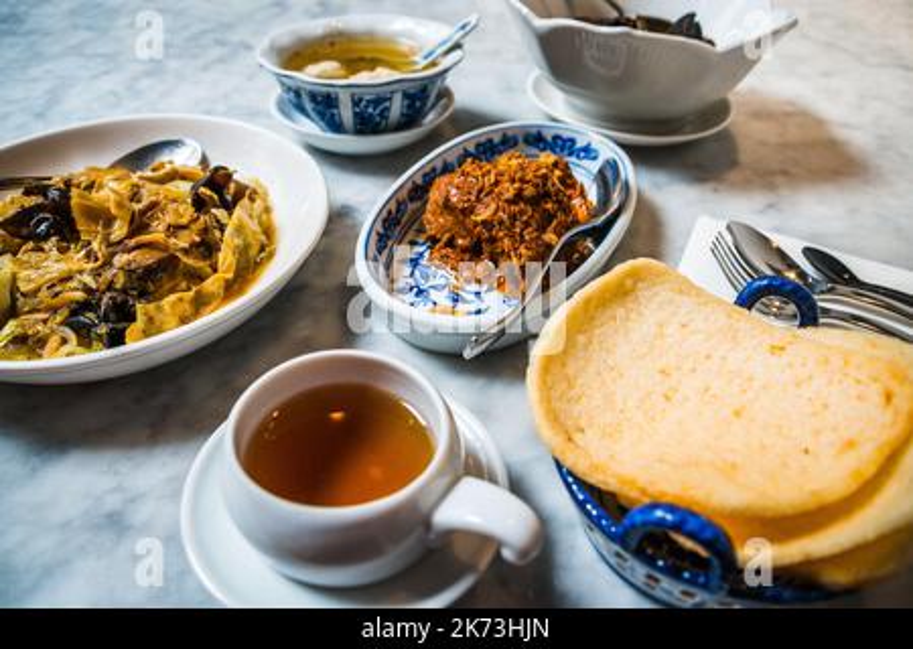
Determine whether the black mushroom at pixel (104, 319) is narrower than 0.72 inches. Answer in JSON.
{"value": false}
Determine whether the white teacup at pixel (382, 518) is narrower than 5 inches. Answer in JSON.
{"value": true}
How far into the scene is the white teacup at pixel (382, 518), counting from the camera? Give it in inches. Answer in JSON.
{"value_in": 15.7}
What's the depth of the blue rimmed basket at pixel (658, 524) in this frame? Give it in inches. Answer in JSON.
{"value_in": 15.3}
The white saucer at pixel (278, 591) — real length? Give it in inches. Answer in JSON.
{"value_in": 5.2}
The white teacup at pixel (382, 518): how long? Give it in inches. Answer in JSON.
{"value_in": 5.1}
